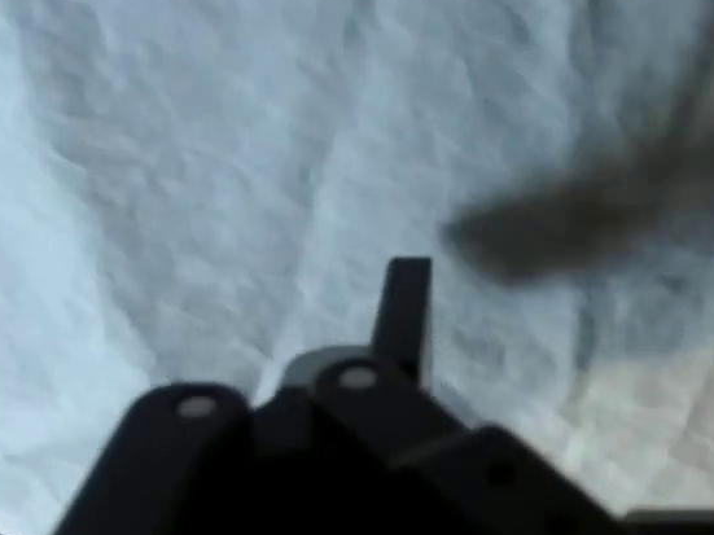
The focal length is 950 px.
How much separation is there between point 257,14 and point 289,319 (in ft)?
0.205

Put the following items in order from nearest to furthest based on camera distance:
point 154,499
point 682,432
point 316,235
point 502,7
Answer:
point 154,499 → point 502,7 → point 316,235 → point 682,432

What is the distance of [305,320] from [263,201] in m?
0.029

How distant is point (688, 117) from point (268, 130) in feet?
0.225

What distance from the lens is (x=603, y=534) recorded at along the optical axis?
85 mm

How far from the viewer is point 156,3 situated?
140mm

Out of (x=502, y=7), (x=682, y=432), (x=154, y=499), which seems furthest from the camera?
(x=682, y=432)

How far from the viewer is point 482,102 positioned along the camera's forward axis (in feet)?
0.487

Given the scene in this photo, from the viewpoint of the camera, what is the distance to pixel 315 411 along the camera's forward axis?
11.7 cm

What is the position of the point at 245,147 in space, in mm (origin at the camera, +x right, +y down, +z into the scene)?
(-18, -20, 156)

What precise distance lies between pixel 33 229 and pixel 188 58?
4.6 centimetres

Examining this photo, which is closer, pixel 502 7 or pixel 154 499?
pixel 154 499

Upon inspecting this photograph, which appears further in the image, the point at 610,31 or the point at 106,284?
the point at 106,284

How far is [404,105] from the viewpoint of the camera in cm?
14.9

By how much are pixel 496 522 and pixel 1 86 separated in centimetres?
10.6

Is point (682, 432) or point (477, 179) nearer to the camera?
point (477, 179)

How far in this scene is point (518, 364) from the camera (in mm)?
190

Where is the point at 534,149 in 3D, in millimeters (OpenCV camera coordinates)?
(29, -19, 154)

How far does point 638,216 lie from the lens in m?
0.164

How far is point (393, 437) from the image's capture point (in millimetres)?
109

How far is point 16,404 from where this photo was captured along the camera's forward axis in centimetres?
20.7

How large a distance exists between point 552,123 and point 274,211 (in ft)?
0.163

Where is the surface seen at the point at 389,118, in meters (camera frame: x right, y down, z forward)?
(0.005, -0.024, 0.151)
